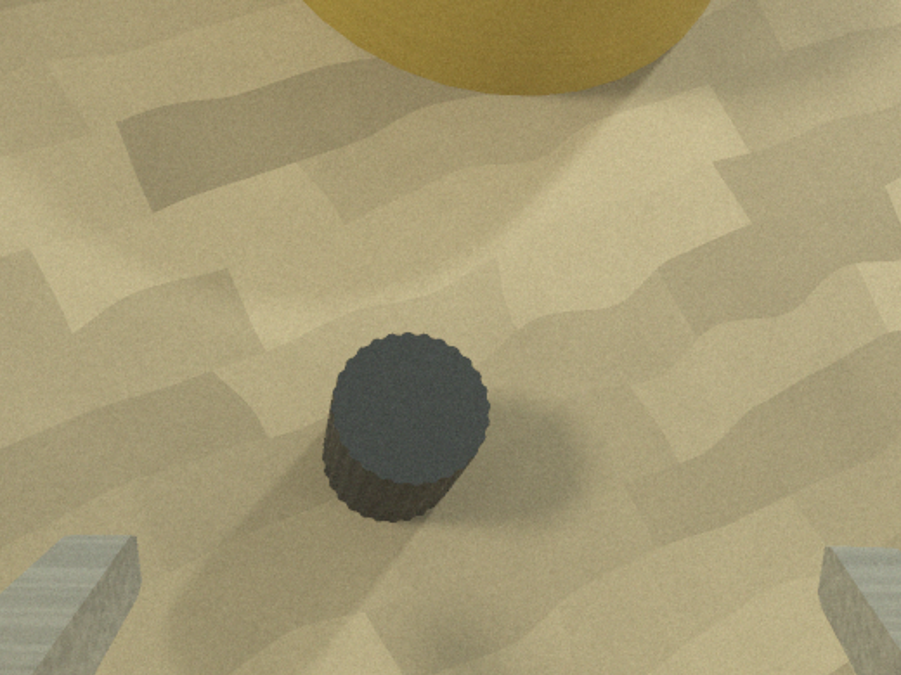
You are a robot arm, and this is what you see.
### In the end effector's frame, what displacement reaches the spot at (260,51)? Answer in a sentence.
The arm brings its fingertips to the spot at (260,51) by translating the gripper 3.8 centimeters left, 4.3 centimeters up and 9.9 centimeters forward.

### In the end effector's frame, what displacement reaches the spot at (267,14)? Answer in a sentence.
The arm brings its fingertips to the spot at (267,14) by translating the gripper 3.7 centimeters left, 4.8 centimeters up and 10.4 centimeters forward.

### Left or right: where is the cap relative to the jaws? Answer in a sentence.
With respect to the fingers, the cap is located on the left.

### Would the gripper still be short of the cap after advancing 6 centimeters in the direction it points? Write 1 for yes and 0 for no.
0

